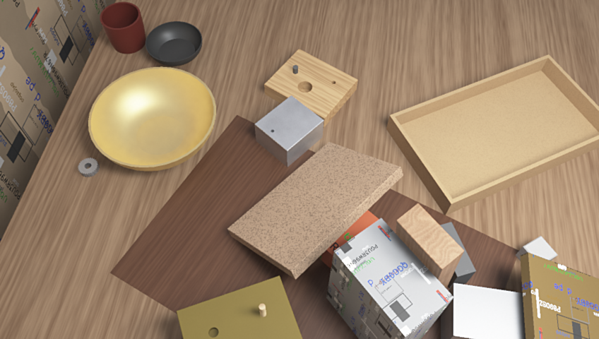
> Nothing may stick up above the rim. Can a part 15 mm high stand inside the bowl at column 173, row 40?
yes
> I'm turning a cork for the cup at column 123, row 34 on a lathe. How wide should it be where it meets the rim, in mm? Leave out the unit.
51
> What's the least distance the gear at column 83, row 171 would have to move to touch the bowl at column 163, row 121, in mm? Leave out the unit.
24
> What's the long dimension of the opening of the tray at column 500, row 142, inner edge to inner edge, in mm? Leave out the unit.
248
